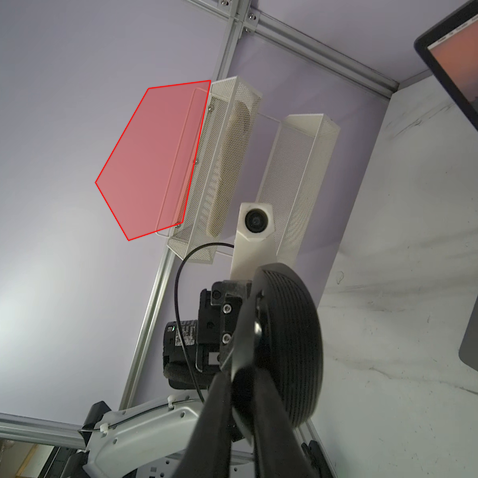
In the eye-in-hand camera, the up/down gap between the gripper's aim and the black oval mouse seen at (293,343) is 0.9 cm up.
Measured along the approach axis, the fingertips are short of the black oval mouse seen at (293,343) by 1.0 cm.
